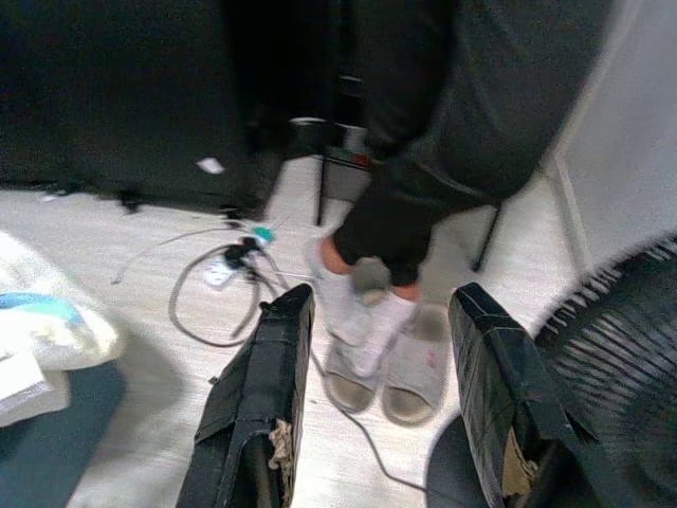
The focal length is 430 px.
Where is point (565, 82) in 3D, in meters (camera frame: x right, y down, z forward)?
(0.219, -0.161, 0.414)

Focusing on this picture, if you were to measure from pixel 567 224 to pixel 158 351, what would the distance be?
937mm

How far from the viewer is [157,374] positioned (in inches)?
31.66

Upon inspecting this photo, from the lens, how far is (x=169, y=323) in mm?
873

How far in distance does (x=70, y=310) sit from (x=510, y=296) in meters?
0.793

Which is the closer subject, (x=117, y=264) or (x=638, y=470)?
(x=638, y=470)

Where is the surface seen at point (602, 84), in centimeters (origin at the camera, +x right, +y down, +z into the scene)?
(58.1, -36.2, 94.5)

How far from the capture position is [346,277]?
783 mm

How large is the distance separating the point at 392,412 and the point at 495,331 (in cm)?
72.2

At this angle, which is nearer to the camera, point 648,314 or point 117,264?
point 648,314

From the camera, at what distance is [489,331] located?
0.082 metres

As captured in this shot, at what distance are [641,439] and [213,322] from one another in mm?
733

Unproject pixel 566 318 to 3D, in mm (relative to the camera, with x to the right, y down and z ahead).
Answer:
(170, 51, 319)

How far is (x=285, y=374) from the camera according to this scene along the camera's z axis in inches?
2.81

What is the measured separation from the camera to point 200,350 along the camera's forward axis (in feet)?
2.738

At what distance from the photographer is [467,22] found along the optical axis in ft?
1.433

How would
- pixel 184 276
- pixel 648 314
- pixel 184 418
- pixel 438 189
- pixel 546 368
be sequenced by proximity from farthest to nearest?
pixel 184 276, pixel 184 418, pixel 438 189, pixel 648 314, pixel 546 368

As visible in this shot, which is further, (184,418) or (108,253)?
(108,253)

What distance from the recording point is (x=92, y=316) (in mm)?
491

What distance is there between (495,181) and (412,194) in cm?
11.4

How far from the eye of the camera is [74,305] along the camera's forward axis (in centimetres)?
48.6

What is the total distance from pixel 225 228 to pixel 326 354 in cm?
41.4

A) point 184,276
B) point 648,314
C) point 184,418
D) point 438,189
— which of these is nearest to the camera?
point 648,314
